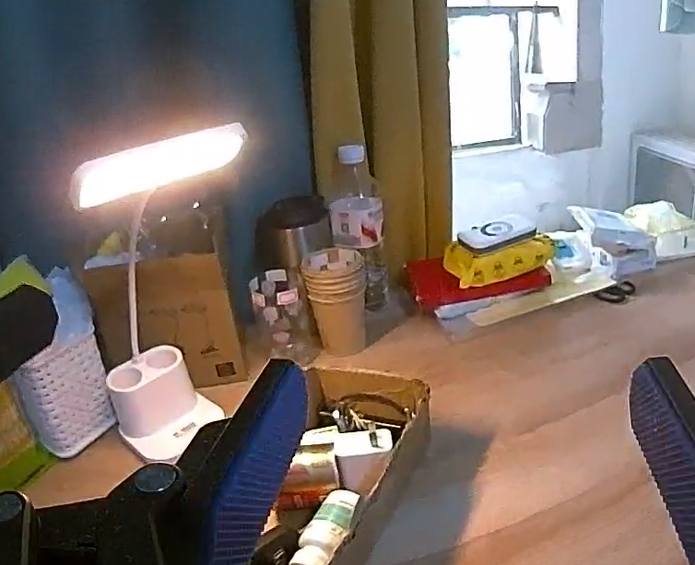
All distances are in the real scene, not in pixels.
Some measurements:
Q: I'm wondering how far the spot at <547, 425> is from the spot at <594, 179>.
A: In the real scene, the spot at <594, 179> and the spot at <547, 425> are separated by 90.6 inches, point to point.
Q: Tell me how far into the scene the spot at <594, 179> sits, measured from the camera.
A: The depth of the spot at <594, 179> is 98.5 inches.
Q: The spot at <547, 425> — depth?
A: The picture puts the spot at <547, 425> at a depth of 20.3 inches.
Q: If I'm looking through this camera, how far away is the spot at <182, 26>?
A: The camera sees the spot at <182, 26> at a depth of 23.5 inches.
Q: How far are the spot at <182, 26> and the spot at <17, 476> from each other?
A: The distance of the spot at <182, 26> from the spot at <17, 476> is about 20.6 inches.
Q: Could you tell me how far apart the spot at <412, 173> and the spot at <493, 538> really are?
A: Going straight from the spot at <412, 173> to the spot at <493, 538> covers 18.9 inches.
